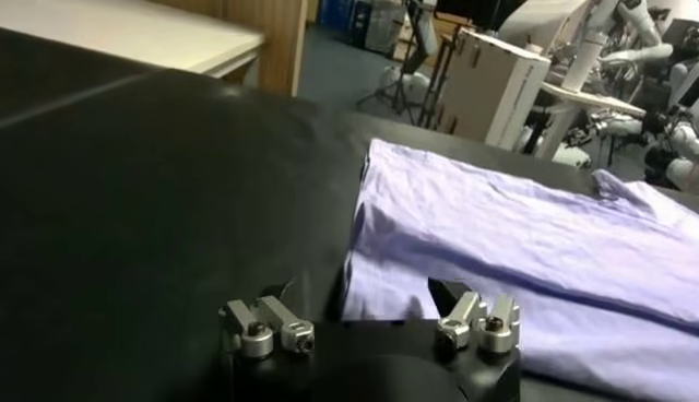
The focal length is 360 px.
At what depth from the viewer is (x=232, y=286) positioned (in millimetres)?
237

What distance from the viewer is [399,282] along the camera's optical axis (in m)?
0.269

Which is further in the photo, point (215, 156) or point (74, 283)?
point (215, 156)

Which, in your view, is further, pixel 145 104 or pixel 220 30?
pixel 220 30

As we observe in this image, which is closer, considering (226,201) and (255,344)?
(255,344)

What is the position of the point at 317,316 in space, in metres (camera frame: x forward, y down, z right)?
(0.254, 0.080, -0.024)

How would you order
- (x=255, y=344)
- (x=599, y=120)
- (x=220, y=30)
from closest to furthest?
(x=255, y=344) → (x=220, y=30) → (x=599, y=120)

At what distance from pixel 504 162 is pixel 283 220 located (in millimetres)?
379

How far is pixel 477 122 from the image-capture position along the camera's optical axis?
55.60 inches

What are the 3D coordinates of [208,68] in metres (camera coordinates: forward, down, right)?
(0.682, -0.256, -0.273)

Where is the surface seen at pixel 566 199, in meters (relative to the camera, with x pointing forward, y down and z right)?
(0.453, -0.004, 0.274)

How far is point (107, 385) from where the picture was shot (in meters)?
0.172

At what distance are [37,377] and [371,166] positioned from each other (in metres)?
0.319

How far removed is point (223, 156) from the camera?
371 millimetres

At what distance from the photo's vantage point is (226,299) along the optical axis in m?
0.227

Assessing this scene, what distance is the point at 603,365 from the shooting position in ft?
0.747

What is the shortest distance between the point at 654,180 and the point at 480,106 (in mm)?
1308

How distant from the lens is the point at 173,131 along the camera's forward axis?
391mm

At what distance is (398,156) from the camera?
0.450 metres

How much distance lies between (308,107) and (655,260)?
0.467 metres

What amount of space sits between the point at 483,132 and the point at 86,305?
1339mm

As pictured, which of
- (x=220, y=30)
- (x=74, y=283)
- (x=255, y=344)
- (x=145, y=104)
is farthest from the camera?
(x=220, y=30)

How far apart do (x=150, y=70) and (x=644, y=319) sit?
657mm
